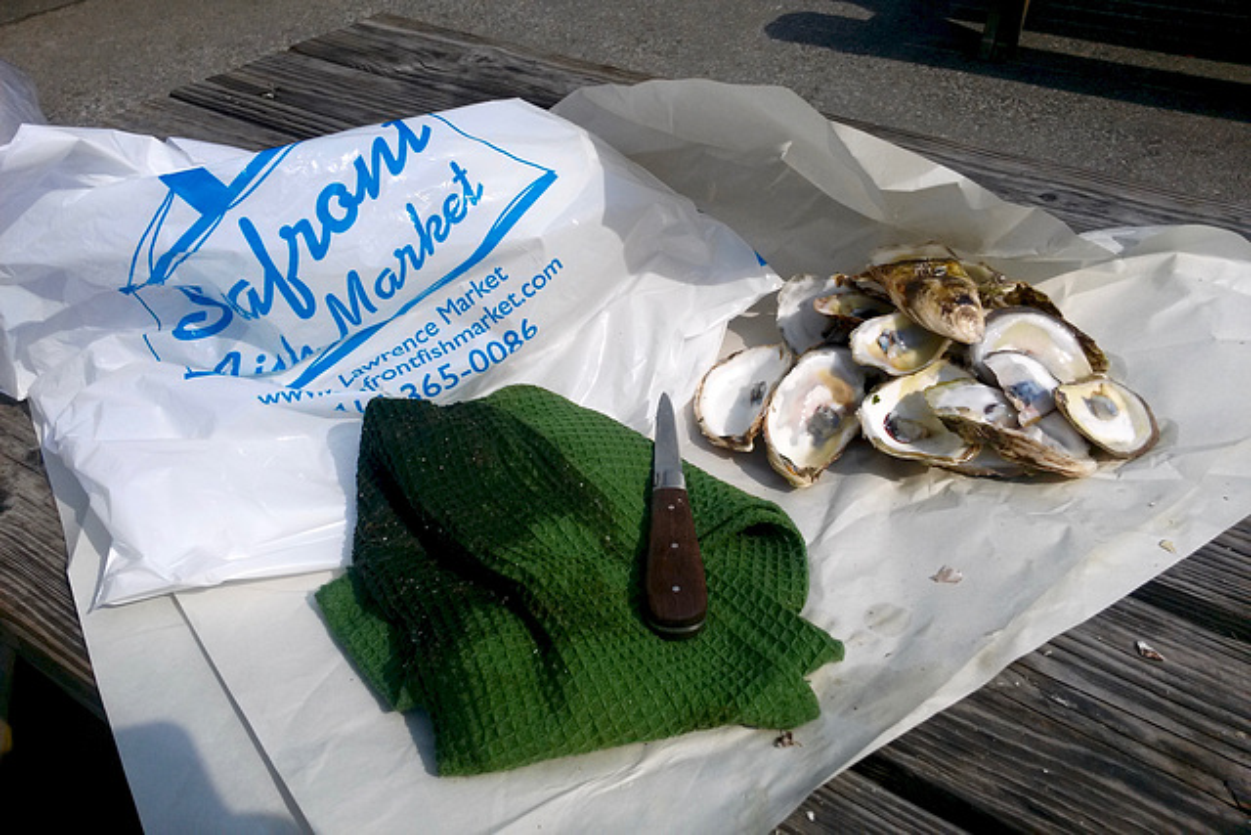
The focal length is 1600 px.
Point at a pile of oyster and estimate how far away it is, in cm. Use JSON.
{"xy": [925, 378], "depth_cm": 118.1}
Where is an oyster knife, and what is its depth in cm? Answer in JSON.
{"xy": [673, 542], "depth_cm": 100.5}
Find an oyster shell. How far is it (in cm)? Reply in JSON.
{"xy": [1007, 431], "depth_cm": 108.6}
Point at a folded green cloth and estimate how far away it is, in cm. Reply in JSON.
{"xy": [556, 585], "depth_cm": 97.2}
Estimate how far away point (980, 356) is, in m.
1.17
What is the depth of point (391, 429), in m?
1.09
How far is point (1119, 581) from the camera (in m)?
1.00
